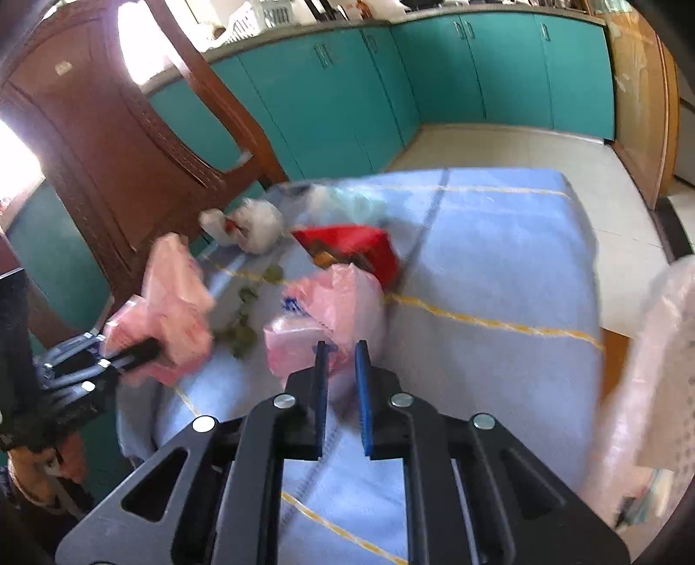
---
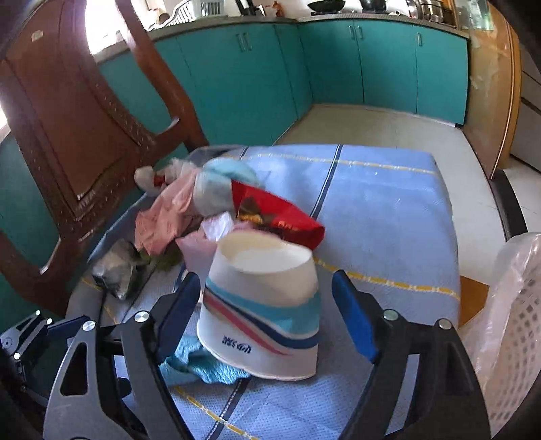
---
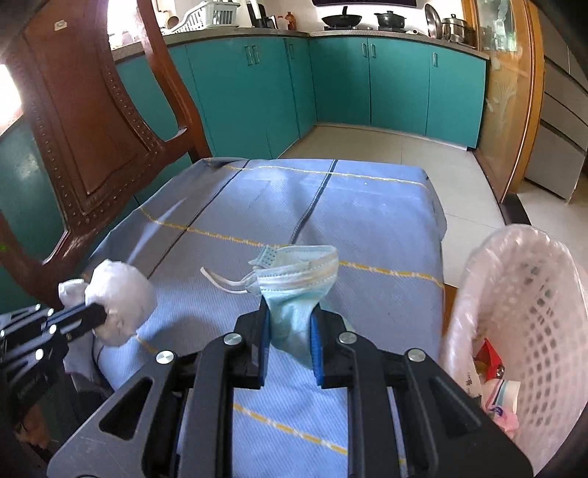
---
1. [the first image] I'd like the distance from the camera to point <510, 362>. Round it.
The camera sees point <510, 362> at a depth of 13 centimetres.
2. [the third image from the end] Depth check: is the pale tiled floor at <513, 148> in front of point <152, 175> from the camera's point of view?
no
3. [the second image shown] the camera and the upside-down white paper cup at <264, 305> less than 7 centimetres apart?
no
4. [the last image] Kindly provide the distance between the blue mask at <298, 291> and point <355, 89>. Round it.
As the crow flies, the blue mask at <298, 291> to point <355, 89> is 169 centimetres.
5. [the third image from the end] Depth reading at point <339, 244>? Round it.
From where the picture was taken, point <339, 244> is about 18 centimetres away.
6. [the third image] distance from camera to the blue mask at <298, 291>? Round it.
From where the picture was taken, the blue mask at <298, 291> is about 11 centimetres away.
